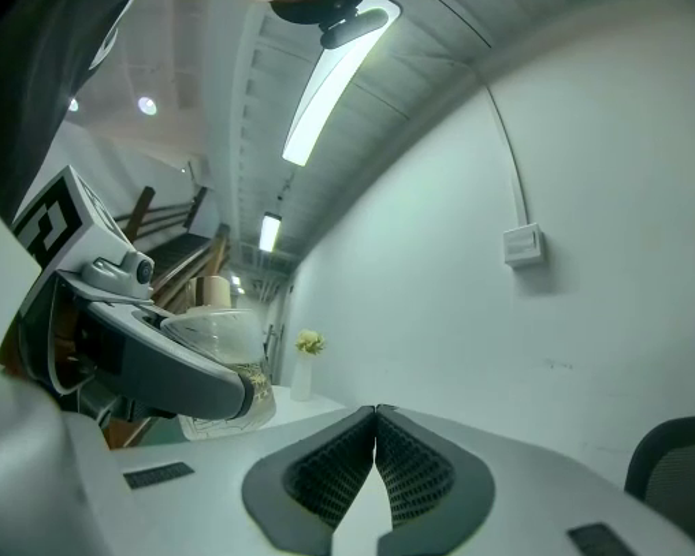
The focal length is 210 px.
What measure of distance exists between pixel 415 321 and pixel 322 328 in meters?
1.069

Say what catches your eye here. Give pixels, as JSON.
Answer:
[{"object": "bottle", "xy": [220, 358]}]

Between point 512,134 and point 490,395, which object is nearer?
point 490,395

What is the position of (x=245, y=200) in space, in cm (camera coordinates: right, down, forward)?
(-143.2, -108.8, 273.3)

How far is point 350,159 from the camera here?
1.838 meters

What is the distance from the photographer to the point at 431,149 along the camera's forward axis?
3.082 ft

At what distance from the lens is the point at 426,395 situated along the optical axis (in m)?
0.540

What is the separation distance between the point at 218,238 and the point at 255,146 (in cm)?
155.0

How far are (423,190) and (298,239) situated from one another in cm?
302.1

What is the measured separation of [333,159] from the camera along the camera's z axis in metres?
1.881

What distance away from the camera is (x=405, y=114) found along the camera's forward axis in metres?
1.274

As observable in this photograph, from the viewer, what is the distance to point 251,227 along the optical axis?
3.474 metres

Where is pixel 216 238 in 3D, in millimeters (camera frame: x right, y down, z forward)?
(-1909, -591, 2822)

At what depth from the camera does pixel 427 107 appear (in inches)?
45.14

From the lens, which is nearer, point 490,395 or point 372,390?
point 490,395

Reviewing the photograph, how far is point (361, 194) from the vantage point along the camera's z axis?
68.83 inches

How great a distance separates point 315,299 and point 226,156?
5.299ft

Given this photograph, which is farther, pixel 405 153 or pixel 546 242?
pixel 405 153
